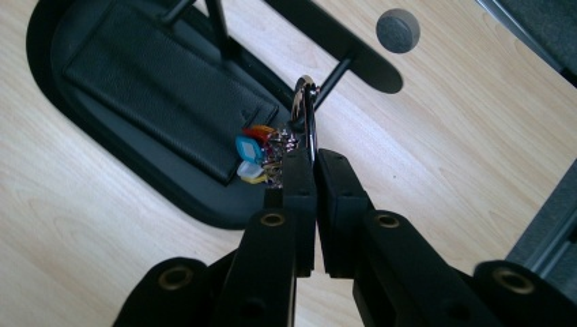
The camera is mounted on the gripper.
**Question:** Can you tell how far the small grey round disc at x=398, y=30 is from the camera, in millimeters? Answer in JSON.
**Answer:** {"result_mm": 321}

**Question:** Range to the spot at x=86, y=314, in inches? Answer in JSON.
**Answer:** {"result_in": 11.4}

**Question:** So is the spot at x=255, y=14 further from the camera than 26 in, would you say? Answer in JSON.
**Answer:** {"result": false}

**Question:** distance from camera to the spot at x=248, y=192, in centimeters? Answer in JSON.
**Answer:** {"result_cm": 30.3}

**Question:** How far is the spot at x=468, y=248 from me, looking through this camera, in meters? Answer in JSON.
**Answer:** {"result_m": 0.326}

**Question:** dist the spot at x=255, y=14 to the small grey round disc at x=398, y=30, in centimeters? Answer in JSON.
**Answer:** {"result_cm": 15.5}

